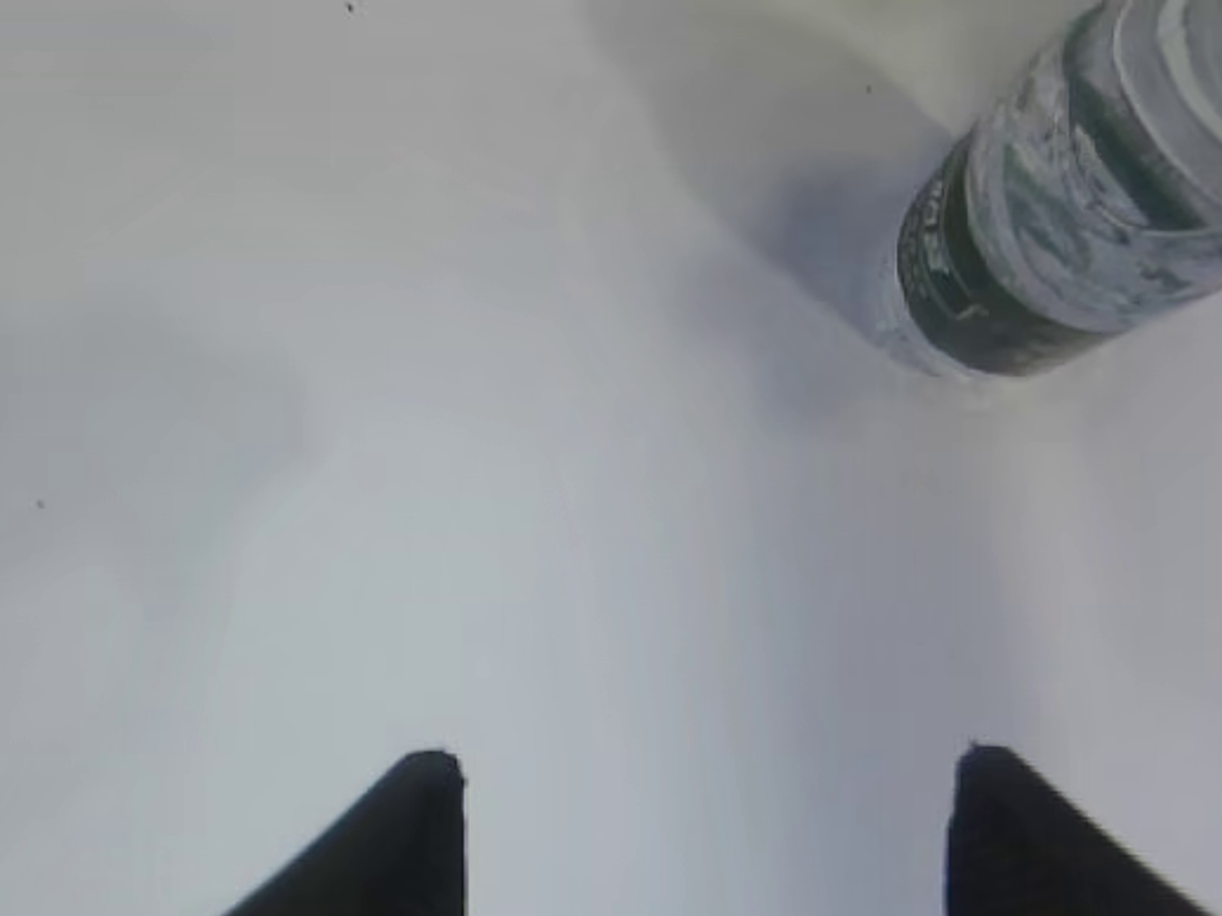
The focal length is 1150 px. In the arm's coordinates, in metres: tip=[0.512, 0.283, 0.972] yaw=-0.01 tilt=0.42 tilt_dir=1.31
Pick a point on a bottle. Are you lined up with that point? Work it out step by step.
Bottle: pixel (1176, 130)
Where the gripper would land: (623, 669)
Error right in the picture ≈ 0.080 m
Error up in the picture ≈ 0.098 m
Picture right, in the arm's axes = (cos(yaw), sin(yaw)) = (cos(-0.01), sin(-0.01)) = (1.000, -0.010)
Picture up, in the arm's axes = (-sin(yaw), cos(yaw)) = (0.010, 1.000)
Move = error right * picture right + error up * picture up = 0.080 * (1.000, -0.010) + 0.098 * (0.010, 1.000) = (0.081, 0.097) m
Goal = tip + move = (0.512, 0.283) + (0.081, 0.097) = (0.593, 0.380) m
Distance to move = sqrt(0.081^2 + 0.097^2) = 0.126 m
Lined up (within 0.02 m)? 0.126 >= 0.02, so no
